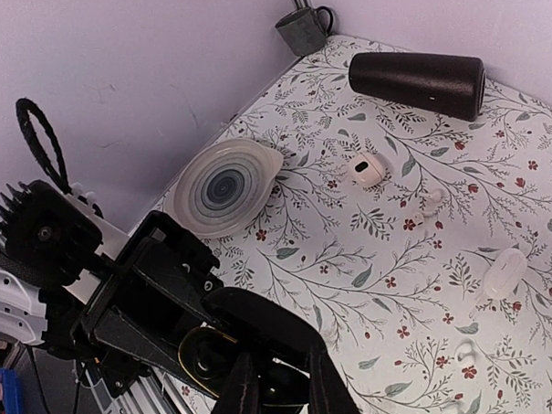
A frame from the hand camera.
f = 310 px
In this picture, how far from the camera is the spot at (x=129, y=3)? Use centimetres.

roughly 40.7 centimetres

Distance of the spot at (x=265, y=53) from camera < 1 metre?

yes

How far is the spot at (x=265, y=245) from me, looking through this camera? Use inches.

roughly 17.3 inches

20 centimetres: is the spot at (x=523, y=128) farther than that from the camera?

yes

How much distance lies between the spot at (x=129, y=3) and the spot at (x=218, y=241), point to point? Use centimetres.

roughly 43.2 centimetres

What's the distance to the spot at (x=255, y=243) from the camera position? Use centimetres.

roughly 44.8 centimetres

